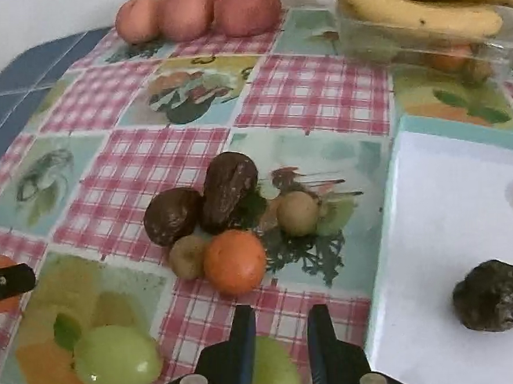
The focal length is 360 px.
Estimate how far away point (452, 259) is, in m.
0.188
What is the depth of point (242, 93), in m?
0.297
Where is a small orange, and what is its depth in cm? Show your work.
Pixel: (235, 256)
Edge pixels: (235, 230), (235, 295)
Size in pixels = 295 − 230 = 65 px
Real size ≈ 3.5 cm
Depth = focal length × real size ÷ size in pixels = 360 × 3.5 ÷ 65 = 19.4 cm
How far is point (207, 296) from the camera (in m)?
0.203
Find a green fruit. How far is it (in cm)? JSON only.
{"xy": [115, 358], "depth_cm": 15.5}
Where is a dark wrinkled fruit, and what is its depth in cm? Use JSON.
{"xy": [499, 295], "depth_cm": 14.2}
